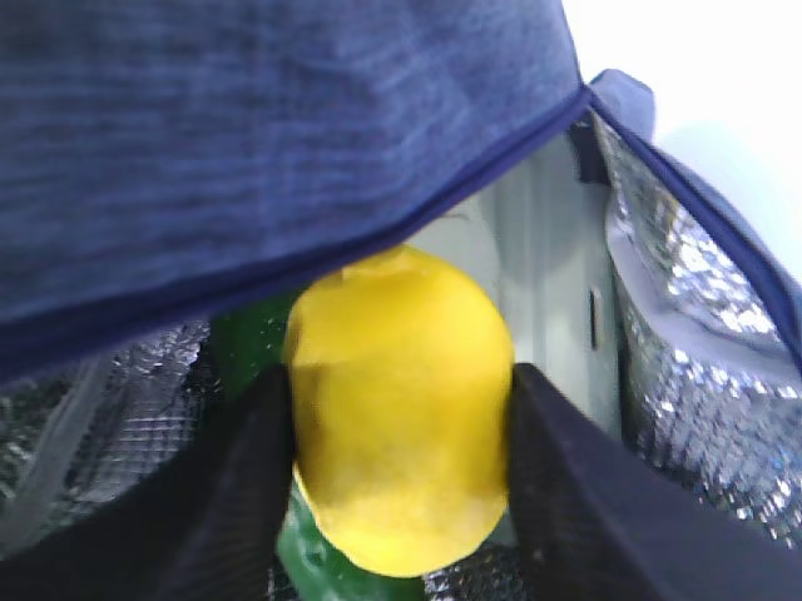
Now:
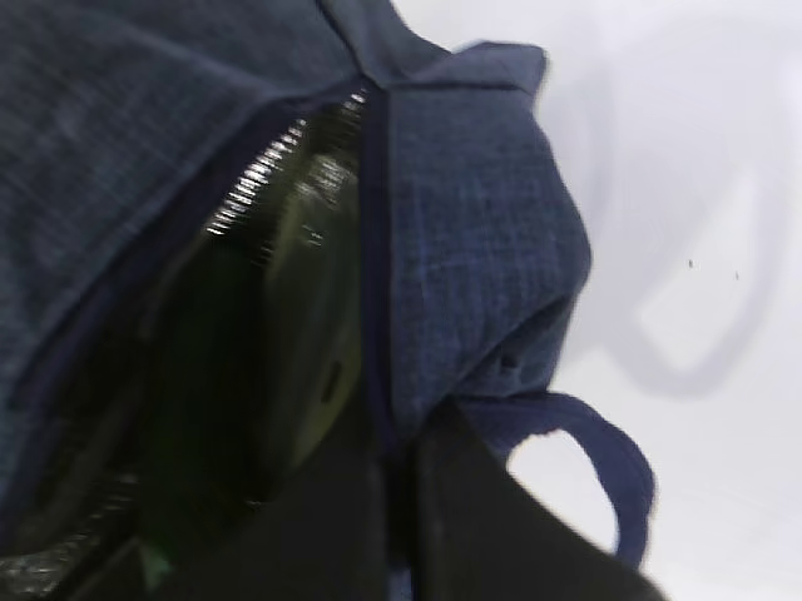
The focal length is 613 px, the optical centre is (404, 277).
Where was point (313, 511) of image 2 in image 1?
on the gripper
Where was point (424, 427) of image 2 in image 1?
on the gripper
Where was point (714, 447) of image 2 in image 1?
out of view
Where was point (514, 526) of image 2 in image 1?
on the gripper
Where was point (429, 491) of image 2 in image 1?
on the gripper
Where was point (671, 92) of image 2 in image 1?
out of view
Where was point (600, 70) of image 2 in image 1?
out of view
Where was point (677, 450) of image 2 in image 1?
out of view
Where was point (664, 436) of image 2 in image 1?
out of view
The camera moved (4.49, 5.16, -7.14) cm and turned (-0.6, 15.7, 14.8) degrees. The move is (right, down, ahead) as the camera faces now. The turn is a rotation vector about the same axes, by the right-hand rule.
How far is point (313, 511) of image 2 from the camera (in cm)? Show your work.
Same point in image 1: it moves with the camera, so can't triangulate
Estimated depth ≈ 7.2 cm
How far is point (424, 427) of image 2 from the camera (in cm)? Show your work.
Same point in image 1: it moves with the camera, so can't triangulate
Estimated depth ≈ 9.2 cm
